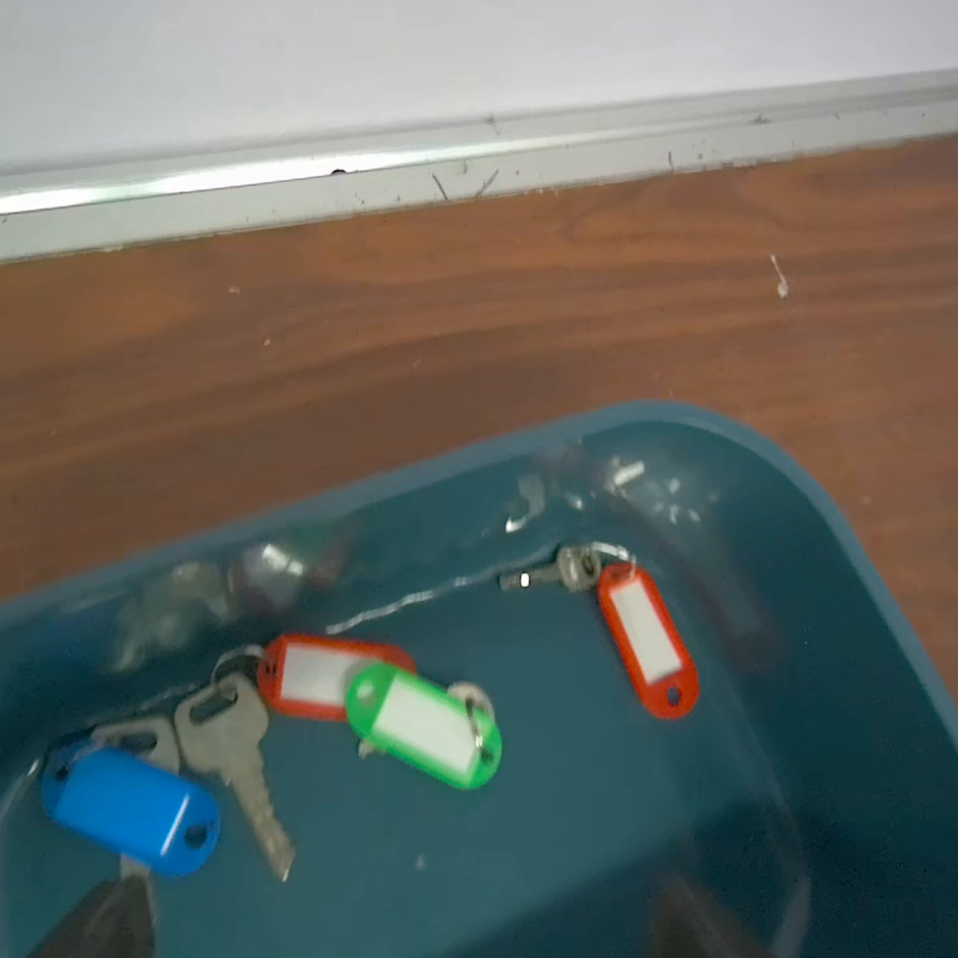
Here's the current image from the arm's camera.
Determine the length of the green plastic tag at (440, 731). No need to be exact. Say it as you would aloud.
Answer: Five centimetres.
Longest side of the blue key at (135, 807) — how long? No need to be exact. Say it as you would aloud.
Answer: Five centimetres.
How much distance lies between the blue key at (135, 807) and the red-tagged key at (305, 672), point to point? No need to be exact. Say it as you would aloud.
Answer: Five centimetres.
